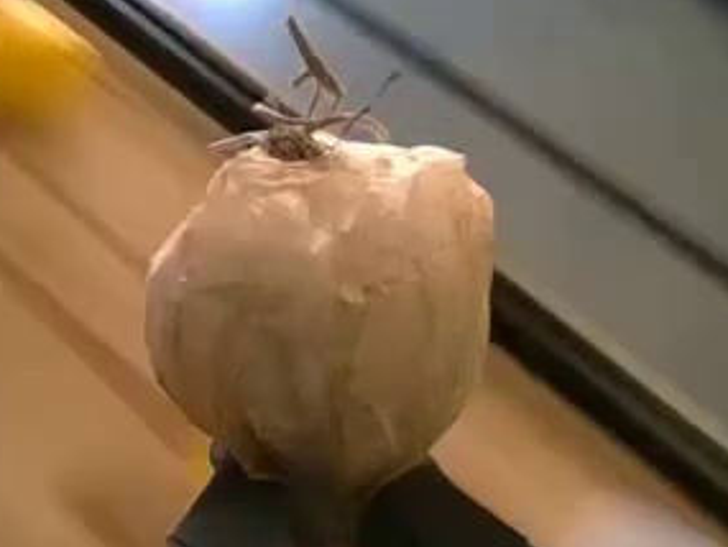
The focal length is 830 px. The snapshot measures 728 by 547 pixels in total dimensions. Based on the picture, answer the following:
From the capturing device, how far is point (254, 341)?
8.8 cm

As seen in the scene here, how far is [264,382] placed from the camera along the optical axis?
0.089 metres

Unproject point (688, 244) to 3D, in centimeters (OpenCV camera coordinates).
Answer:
(67.7, -5.7, 185.8)

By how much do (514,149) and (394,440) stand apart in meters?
1.887

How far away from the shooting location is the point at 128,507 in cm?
27.9

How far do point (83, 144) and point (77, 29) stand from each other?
90mm

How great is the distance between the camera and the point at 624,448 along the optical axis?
0.352 meters

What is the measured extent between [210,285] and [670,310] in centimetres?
173.7

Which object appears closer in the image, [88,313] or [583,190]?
[88,313]

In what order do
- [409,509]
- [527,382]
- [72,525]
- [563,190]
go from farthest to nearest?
[563,190]
[527,382]
[72,525]
[409,509]

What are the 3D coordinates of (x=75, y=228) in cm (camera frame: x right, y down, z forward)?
(-12.7, -2.0, 35.4)

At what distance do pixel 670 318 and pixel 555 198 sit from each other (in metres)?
0.348

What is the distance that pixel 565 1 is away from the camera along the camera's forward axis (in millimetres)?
2416

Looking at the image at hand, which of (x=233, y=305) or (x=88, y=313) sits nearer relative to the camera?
(x=233, y=305)

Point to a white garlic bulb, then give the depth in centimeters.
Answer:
(320, 305), 8.6 centimeters

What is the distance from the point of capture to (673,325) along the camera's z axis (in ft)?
5.538

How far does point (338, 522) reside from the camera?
0.093 meters

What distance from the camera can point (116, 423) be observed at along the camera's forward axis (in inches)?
11.79
